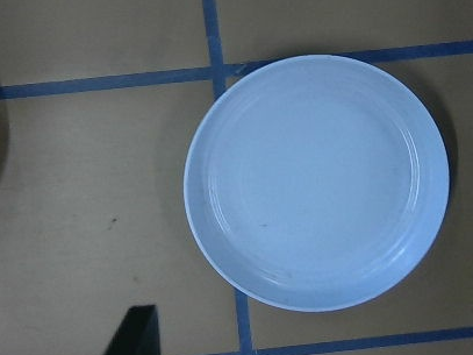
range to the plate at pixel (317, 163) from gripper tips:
27 centimetres.
